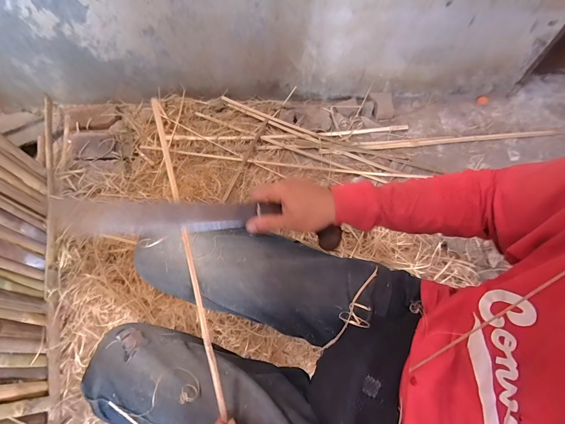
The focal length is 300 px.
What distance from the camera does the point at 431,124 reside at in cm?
112.8

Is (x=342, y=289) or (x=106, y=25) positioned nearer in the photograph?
(x=342, y=289)

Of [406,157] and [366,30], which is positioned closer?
[366,30]

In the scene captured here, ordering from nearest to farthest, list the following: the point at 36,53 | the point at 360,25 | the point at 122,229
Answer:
the point at 122,229 < the point at 360,25 < the point at 36,53

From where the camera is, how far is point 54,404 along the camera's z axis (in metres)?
0.675

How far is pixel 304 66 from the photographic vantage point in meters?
1.053

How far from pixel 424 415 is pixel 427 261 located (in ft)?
1.838

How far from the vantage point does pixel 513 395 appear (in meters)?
0.294

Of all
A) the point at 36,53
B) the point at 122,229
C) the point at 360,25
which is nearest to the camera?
the point at 122,229

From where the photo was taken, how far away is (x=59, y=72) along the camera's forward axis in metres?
1.066

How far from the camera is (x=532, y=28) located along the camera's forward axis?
951 millimetres

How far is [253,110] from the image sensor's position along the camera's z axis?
3.640 feet

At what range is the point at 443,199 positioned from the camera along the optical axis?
420 millimetres

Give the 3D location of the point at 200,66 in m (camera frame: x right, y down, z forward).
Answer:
(-0.288, -0.509, 1.048)

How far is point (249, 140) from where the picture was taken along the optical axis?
1051 mm

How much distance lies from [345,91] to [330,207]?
87.1 cm

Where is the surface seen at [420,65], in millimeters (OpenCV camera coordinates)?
(483, -515, 1051)

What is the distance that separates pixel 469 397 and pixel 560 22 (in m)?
1.187

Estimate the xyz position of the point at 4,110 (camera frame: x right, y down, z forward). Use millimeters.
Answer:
(-1116, -408, 1204)

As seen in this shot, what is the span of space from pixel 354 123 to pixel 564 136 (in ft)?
2.539

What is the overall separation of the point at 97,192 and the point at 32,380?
0.504 metres

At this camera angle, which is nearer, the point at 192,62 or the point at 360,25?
the point at 360,25

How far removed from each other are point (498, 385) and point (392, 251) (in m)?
0.537
